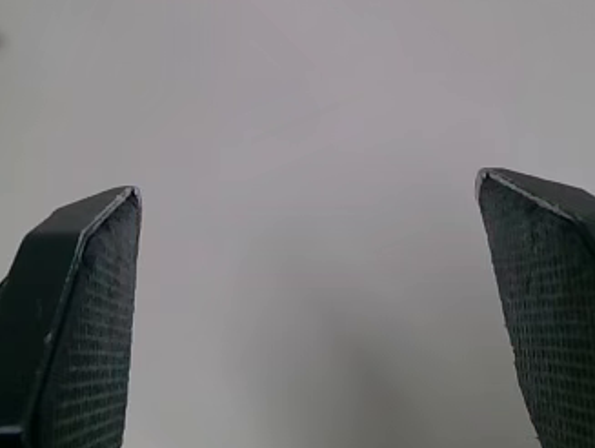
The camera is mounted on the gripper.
(1) Depth ordering question: the surface at (28, 254) in front of the surface at (506, 310) relative to the camera? Answer yes or no.
Solution: yes
(2) Straight-line distance, the surface at (28, 254) to the surface at (13, 345)?
Solution: approx. 1.2 centimetres
(3) Find the depth of the surface at (13, 345).
Solution: approx. 6.3 centimetres
(4) Report the depth value at the surface at (108, 368).
Solution: approx. 7.7 centimetres
(5) I'd like the distance from the camera to the surface at (108, 259).
Solution: approx. 8.0 centimetres
(6) Is the surface at (88, 235) less than 10 centimetres from the camera? Answer yes or no.
Solution: yes
(7) Depth of the surface at (46, 305) from the viewer?
Solution: approx. 6.6 centimetres
(8) Estimate the distance that separates the surface at (506, 310) and the surface at (88, 235).
Solution: approx. 5.5 centimetres
